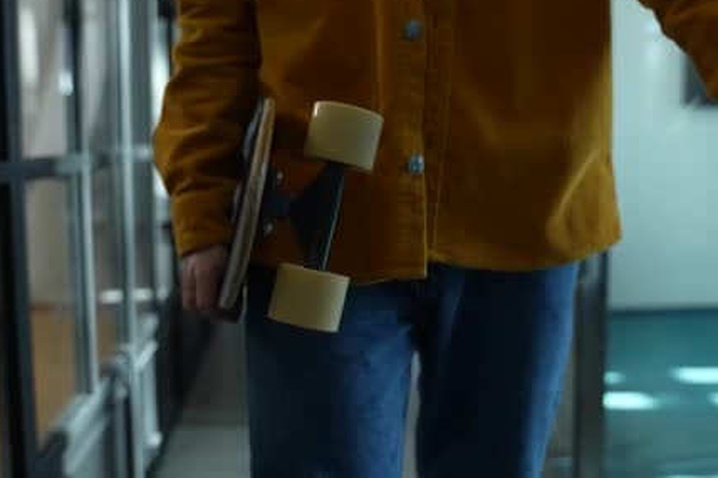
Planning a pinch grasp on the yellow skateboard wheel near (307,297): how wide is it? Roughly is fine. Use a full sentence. The breadth of the yellow skateboard wheel near (307,297) is about 5 cm.
